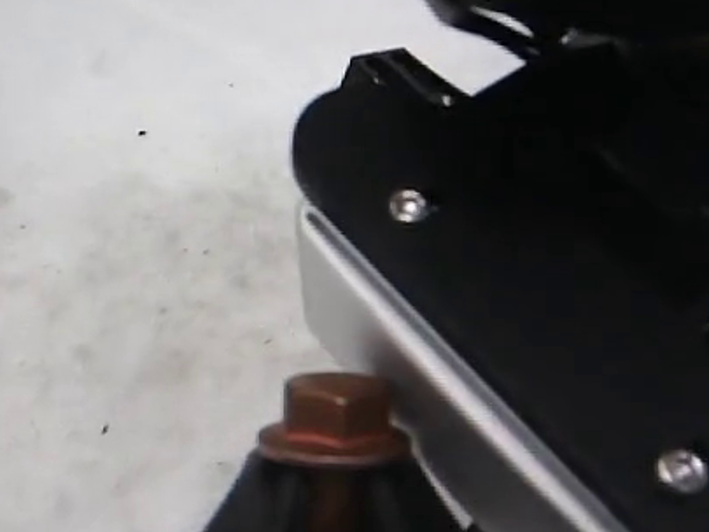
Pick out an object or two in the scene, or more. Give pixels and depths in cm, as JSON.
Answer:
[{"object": "copper-colored bolt", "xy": [331, 426], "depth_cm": 10.9}]

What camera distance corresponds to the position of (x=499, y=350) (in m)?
0.099

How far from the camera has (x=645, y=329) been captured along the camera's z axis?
0.339 feet

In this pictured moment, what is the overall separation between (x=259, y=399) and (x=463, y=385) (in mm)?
207

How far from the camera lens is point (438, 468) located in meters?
0.113

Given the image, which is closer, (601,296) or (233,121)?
(601,296)

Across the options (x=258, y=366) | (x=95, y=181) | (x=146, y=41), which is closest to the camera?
(x=258, y=366)

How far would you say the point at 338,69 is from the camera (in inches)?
19.61

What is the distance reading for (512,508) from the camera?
103 millimetres

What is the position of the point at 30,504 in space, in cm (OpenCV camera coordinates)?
(-9.6, 7.1, 25.4)

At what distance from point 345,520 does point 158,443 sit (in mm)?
184

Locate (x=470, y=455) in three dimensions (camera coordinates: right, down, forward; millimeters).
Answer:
(14, 23, 104)

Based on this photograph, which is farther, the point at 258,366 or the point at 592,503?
the point at 258,366

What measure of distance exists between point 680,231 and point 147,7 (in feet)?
1.532

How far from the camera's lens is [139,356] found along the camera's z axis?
0.306 m

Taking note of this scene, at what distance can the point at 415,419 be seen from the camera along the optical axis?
0.361 feet

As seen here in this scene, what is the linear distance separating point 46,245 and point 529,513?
0.284 meters

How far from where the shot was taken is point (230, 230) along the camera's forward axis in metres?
0.370
